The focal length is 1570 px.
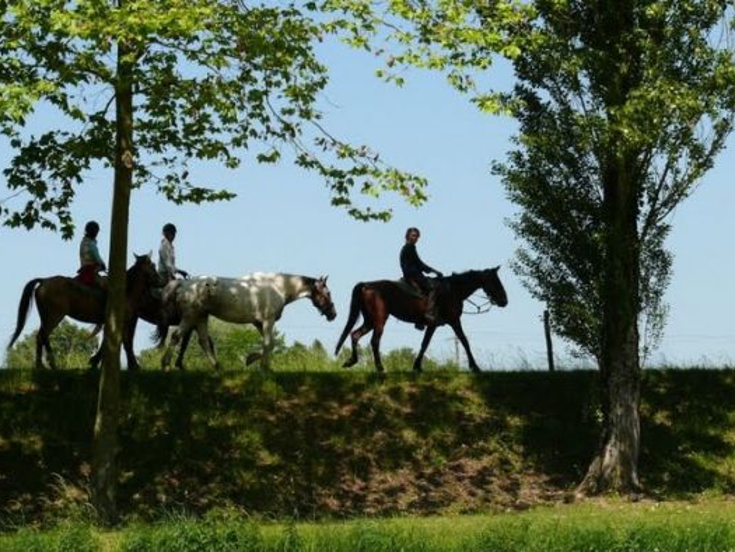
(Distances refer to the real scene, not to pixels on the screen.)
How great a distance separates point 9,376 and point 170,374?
2800 millimetres

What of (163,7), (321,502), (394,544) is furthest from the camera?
(321,502)

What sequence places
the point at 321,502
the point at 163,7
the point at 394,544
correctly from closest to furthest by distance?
the point at 394,544 < the point at 163,7 < the point at 321,502

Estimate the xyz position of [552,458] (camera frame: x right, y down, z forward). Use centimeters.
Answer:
(333, 330, 2831)

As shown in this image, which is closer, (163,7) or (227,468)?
(163,7)

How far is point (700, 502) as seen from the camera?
26.5 m

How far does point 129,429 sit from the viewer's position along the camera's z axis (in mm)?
26366

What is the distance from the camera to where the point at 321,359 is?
105 feet

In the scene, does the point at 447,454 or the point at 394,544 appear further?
the point at 447,454

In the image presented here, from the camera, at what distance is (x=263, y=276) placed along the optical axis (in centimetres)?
2965

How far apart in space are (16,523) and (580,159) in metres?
11.6

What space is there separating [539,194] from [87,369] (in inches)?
339

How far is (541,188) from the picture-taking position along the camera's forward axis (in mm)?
28109

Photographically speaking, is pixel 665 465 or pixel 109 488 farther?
pixel 665 465

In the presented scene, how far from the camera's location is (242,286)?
29.3 meters

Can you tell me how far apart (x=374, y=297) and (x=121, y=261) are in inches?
318

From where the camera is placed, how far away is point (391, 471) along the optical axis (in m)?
26.8

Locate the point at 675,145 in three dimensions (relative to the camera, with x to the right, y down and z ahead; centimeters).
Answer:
(537, -228, 2732)

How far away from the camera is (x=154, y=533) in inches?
657

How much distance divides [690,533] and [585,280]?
11758 millimetres

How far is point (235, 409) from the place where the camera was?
27.4m

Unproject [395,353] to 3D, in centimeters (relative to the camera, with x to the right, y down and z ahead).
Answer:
(60, 167, 3371)

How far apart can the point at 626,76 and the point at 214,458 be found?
9.68 m
